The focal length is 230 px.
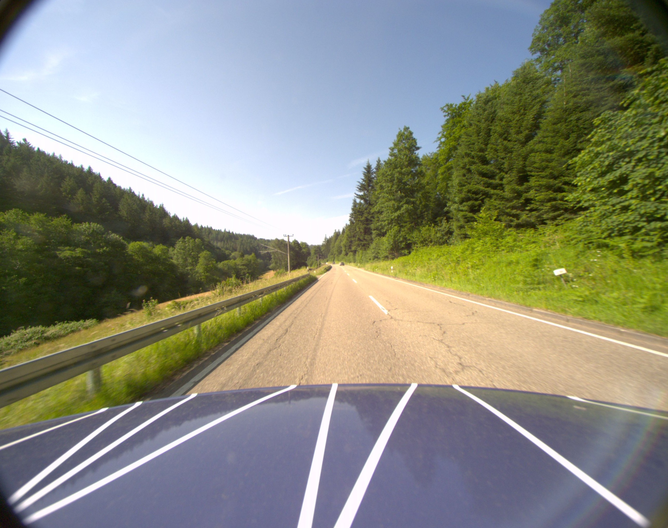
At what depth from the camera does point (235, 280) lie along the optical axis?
37305 millimetres

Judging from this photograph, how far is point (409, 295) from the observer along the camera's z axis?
11797 millimetres

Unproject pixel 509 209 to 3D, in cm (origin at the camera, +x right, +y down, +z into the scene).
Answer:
(1929, -636, 2600)

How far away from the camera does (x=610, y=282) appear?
6.44 metres

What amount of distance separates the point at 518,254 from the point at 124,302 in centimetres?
7449

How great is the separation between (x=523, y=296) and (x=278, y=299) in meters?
8.85

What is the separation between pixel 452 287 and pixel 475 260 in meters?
4.67

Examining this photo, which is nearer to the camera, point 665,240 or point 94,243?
point 665,240

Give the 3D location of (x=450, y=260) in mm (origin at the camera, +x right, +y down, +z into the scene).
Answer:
(7433, -371, 15097)

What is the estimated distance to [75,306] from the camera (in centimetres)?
4802

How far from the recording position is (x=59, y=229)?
5240 centimetres

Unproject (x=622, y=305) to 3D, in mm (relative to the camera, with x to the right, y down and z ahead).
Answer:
(6767, 916, 5527)

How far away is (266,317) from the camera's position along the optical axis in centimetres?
767

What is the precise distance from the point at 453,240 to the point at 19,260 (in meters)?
73.8

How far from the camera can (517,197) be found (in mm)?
24069

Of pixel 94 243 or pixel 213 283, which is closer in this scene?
pixel 94 243

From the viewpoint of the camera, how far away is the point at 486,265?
12.6 meters

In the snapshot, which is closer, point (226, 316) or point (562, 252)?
point (226, 316)

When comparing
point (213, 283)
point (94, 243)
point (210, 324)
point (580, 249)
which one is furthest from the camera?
point (213, 283)

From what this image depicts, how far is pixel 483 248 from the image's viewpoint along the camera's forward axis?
1508 cm

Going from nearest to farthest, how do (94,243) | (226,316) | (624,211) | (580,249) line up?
(226,316) → (624,211) → (580,249) → (94,243)

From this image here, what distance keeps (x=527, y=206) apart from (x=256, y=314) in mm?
28671

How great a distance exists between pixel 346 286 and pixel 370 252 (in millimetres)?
46370
